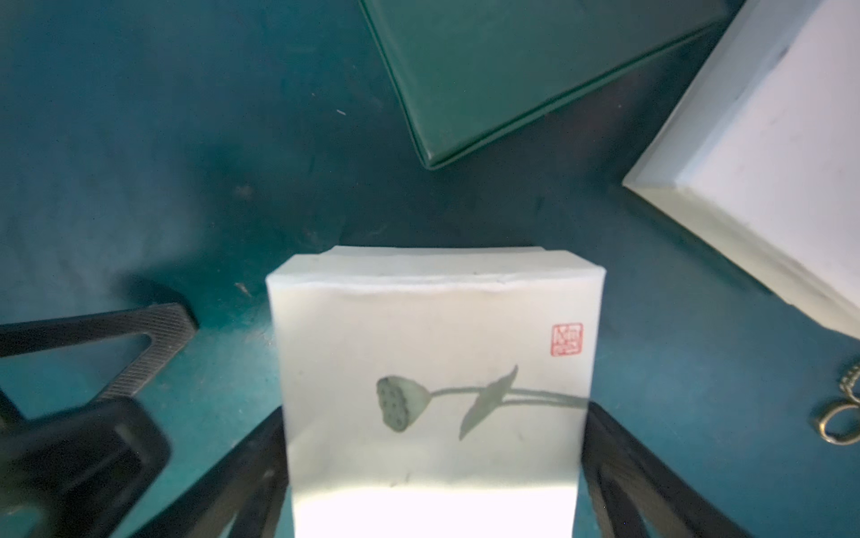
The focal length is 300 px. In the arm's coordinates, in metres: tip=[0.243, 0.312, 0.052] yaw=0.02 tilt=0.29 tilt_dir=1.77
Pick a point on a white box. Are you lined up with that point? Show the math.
White box: at (433, 383)
Spot straight below the gripper: (430, 431)
Offset right in the picture ≈ 0.001 m
Offset up in the picture ≈ 0.022 m
Picture right, in the arm's axes = (cos(yaw), sin(yaw)) = (cos(0.02), sin(0.02)) = (1.000, 0.020)
Picture up, in the arm's axes = (-sin(yaw), cos(yaw)) = (-0.020, 1.000)
Move = offset right * picture right + offset up * picture up = 0.001 * (1.000, 0.020) + 0.022 * (-0.020, 1.000) = (0.001, 0.022) m
New position = tip + move = (0.243, 0.312) + (0.001, 0.022) = (0.244, 0.334) m
Length of the move = sqrt(0.001^2 + 0.022^2) = 0.022 m
Lined up (within 0.02 m)? 0.022 >= 0.02, so no
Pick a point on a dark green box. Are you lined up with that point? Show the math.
Dark green box: at (512, 69)
Spot straight below the gripper: (430, 431)
Offset right in the picture ≈ 0.021 m
Offset up in the picture ≈ 0.100 m
Picture right, in the arm's axes = (cos(yaw), sin(yaw)) = (cos(0.02), sin(0.02)) = (1.000, 0.020)
Picture up, in the arm's axes = (-sin(yaw), cos(yaw)) = (-0.020, 1.000)
Move = offset right * picture right + offset up * picture up = 0.021 * (1.000, 0.020) + 0.100 * (-0.020, 1.000) = (0.019, 0.100) m
New position = tip + move = (0.243, 0.312) + (0.019, 0.100) = (0.262, 0.412) m
Length of the move = sqrt(0.019^2 + 0.100^2) = 0.102 m
Lined up (within 0.02 m)? 0.102 >= 0.02, so no
